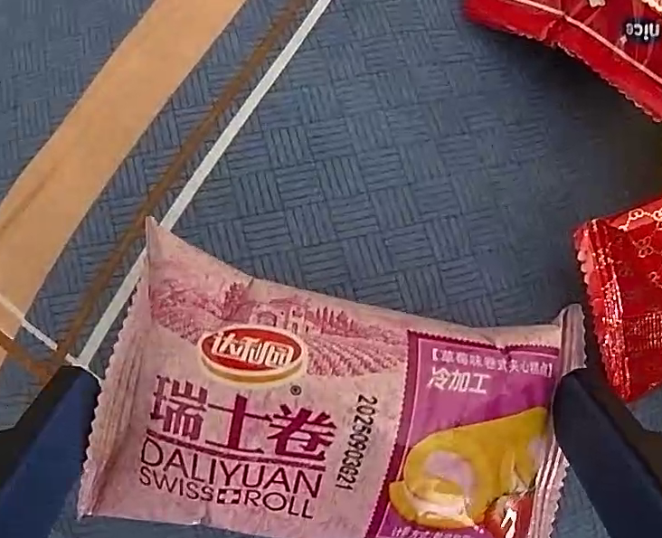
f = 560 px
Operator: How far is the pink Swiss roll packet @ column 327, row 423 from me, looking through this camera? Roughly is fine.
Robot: 10 centimeters
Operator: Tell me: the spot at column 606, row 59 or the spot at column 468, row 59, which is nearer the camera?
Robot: The spot at column 606, row 59
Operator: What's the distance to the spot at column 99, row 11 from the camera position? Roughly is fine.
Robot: 14 centimeters
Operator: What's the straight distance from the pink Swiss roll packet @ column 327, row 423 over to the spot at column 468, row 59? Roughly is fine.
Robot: 11 centimeters
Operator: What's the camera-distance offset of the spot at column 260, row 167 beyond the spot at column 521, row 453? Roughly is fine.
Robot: 4 centimeters
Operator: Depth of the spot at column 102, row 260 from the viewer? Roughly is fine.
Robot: 13 centimeters
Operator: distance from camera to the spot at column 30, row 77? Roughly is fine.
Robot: 14 centimeters
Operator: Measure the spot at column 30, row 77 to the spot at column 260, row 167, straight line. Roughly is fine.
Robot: 8 centimeters
